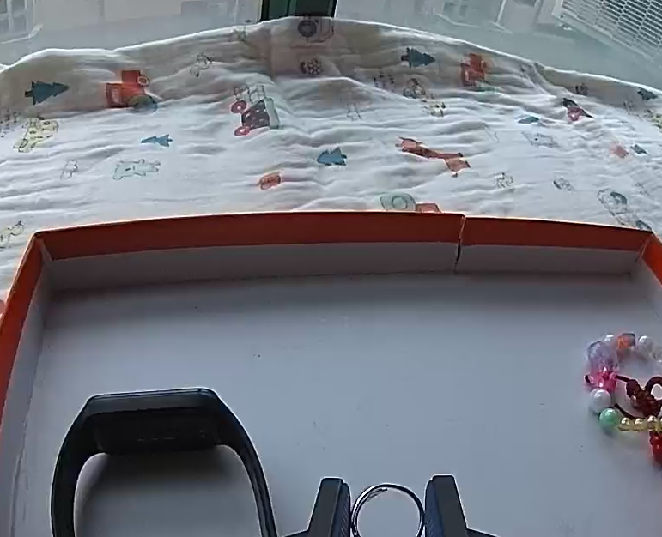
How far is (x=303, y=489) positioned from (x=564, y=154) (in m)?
0.32

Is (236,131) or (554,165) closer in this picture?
(236,131)

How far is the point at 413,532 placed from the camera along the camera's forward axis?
0.475 feet

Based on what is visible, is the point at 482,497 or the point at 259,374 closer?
the point at 482,497

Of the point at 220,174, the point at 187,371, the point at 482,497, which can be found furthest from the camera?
the point at 220,174

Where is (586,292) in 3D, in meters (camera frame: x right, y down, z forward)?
(0.127, 0.009, 0.243)

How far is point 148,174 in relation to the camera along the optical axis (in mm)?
276

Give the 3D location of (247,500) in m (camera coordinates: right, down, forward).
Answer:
(-0.027, 0.069, 0.148)

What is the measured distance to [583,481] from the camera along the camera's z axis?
16.1cm

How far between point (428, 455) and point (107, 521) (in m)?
0.11

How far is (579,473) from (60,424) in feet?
0.61

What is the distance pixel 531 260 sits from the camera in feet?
0.80

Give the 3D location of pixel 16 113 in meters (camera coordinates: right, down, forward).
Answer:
(-0.221, -0.116, 0.313)

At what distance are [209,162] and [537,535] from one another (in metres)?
0.24

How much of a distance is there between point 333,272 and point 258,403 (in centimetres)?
7.3

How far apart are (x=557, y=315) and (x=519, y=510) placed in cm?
10.5

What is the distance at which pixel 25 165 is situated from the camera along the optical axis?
0.27 meters

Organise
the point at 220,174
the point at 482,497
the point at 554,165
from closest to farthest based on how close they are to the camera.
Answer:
the point at 482,497 < the point at 220,174 < the point at 554,165

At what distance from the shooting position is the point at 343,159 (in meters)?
0.30

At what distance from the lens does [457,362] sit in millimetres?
199

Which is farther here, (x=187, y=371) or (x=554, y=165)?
(x=554, y=165)

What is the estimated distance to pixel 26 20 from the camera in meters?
0.32

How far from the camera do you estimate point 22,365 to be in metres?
0.17
